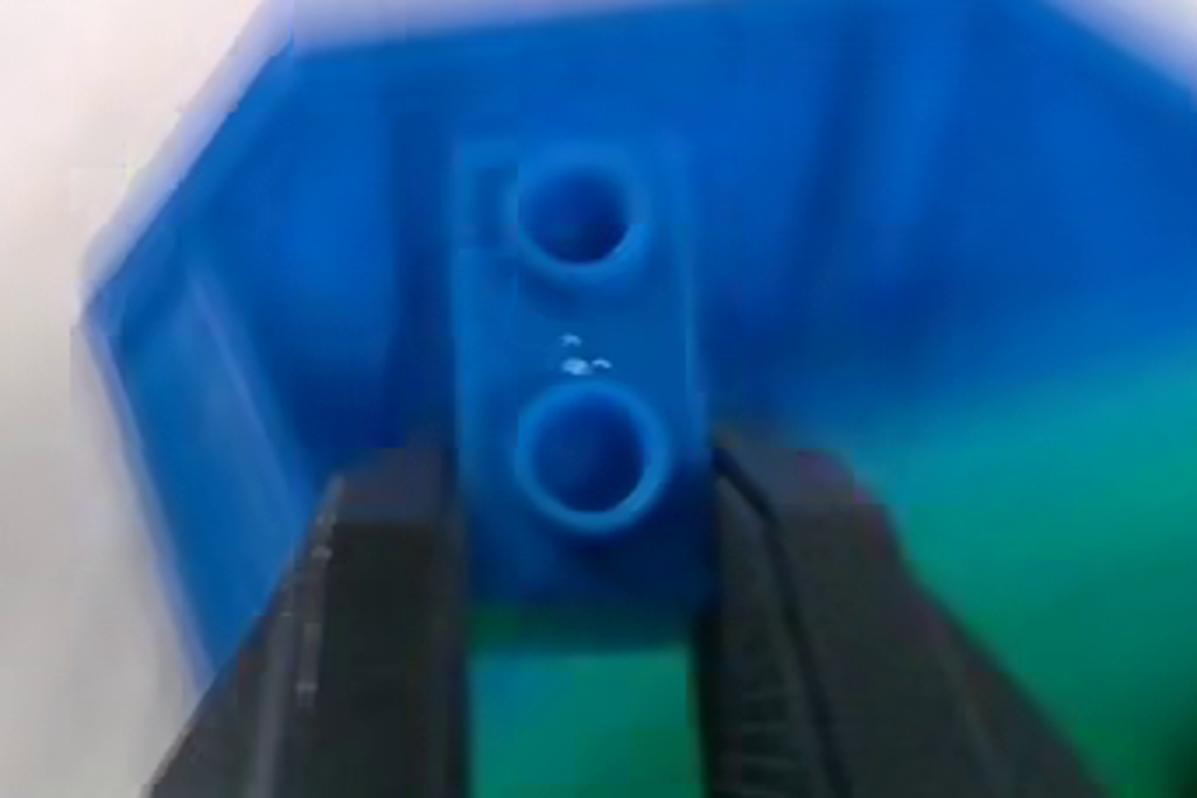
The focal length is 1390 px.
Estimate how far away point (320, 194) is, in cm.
23.2
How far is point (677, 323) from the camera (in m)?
0.092
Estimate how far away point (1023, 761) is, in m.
0.064
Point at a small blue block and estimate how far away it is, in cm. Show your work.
Position in the image: (582, 446)
Edges: (457, 377), (698, 371)
Apparent span = sqrt((698 - 457)**2 + (377 - 371)**2) = 241 px
Actual span ~ 1.6 cm
Depth = focal length * actual span / apparent span = 1390 * 1.6 / 241 = 9.2 cm
